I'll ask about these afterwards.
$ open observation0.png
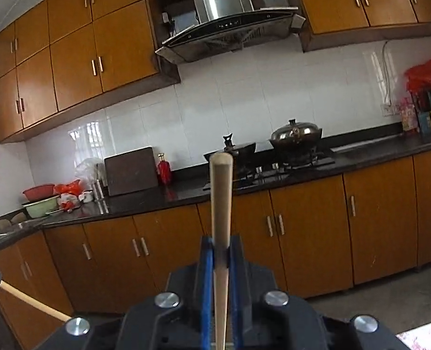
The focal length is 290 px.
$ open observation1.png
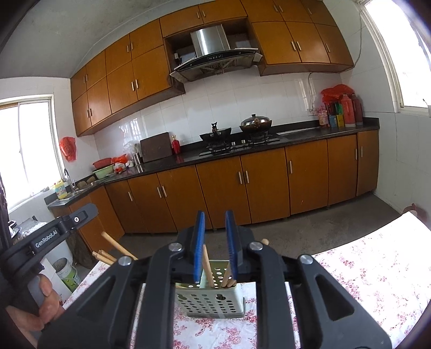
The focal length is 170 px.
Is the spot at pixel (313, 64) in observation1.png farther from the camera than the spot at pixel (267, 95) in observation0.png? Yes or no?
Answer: no
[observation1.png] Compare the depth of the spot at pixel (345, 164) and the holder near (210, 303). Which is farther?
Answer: spot at pixel (345, 164)
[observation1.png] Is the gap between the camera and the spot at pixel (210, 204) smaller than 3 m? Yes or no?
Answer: yes
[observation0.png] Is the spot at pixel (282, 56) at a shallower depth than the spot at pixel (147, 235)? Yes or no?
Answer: no
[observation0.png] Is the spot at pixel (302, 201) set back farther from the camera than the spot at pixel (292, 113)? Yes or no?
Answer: no
